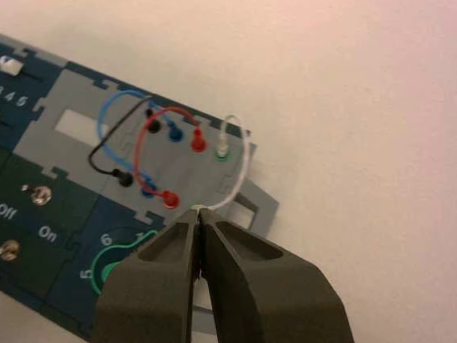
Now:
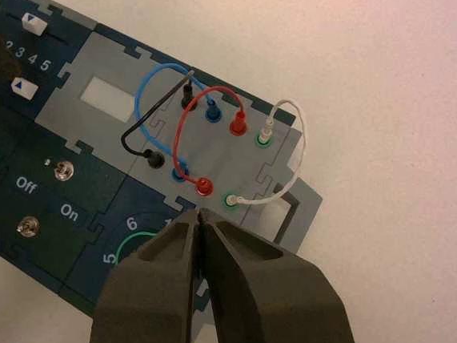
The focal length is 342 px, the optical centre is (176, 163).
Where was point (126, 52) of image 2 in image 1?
[95, 85]
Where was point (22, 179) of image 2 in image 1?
[3, 206]
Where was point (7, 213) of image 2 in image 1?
out of view
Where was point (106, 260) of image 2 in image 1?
[84, 275]
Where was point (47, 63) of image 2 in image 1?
[24, 99]
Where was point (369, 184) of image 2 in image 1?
[328, 190]
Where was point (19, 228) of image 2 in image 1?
[0, 252]
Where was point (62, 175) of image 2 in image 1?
[39, 199]
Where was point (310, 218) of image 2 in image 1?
[269, 221]
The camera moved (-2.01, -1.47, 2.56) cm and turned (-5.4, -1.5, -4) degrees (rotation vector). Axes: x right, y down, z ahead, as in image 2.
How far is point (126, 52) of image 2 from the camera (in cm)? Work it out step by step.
In image 1: (95, 85)
Lens distortion: small
Without the rotation = (95, 85) rotated by (5.4, 1.5, 4) degrees = (109, 45)
Shift in x = 109 - 126 = -17 px
Pixels from centre = 109 - 176 = -67 px
Depth = (focal length · move right - pixels from centre · move ahead) / shift = (342 · (-2.01) - (-67) · 2.56) / (-17) = (-687.42 - (-171.52)) / (-17) = -515.9 / (-17) = 30.3 cm
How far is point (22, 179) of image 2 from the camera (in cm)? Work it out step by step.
In image 1: (3, 206)
Lens distortion: small
Without the rotation = (3, 206) rotated by (5.4, 1.5, 4) degrees = (14, 162)
Shift in y = 162 - 179 = -17 px
Pixels from centre = 162 - 163 = -1 px
Depth = (focal length · move down - pixels from centre · move ahead) / shift = (342 · (-1.47) - (-1) · 2.56) / (-17) = (-502.74 - (-2.56)) / (-17) = -500.18 / (-17) = 29.4 cm
